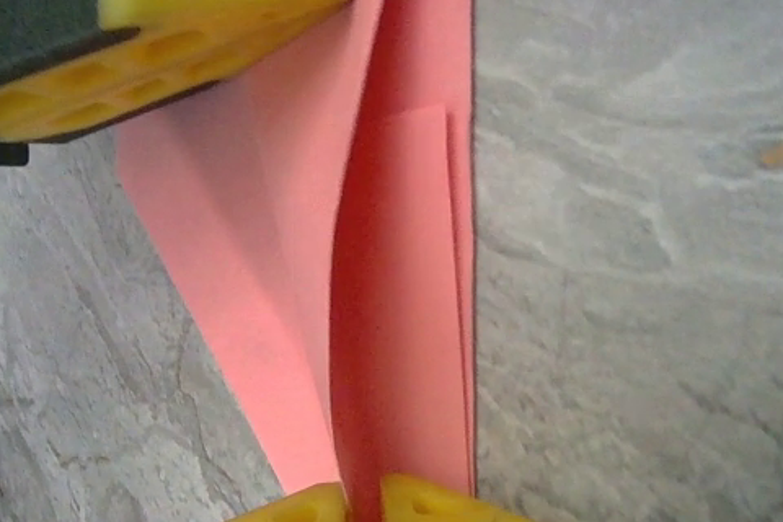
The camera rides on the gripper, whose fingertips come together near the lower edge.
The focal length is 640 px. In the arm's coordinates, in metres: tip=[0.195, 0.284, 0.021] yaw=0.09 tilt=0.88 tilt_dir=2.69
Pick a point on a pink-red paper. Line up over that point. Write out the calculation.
Pink-red paper: at (299, 193)
Spot straight below the gripper: (374, 506)
Error right in the image ≈ -0.019 m
Error up in the image ≈ 0.048 m
Image right, in the arm's axes = (cos(yaw), sin(yaw)) = (cos(0.09), sin(0.09)) = (0.996, 0.090)
Image up, in the arm's axes = (-sin(yaw), cos(yaw)) = (-0.090, 0.996)
Move = error right × image right + error up × image up = -0.019 × (0.996, 0.090) + 0.048 × (-0.090, 0.996) = (-0.023, 0.046) m
New position = tip + move = (0.195, 0.284) + (-0.023, 0.046) = (0.172, 0.330) m
Distance to move = √((-0.023)² + 0.046²) = 0.051 m
Lined up before the move (within 0.02 m)? 0.051 ≥ 0.02, so no
